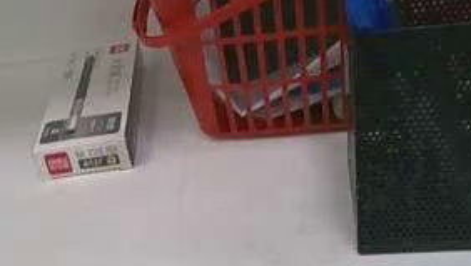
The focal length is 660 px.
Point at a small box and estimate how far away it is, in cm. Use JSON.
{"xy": [87, 134], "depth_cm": 39.0}
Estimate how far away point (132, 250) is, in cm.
33.2
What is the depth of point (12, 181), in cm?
40.3
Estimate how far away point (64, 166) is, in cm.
39.3
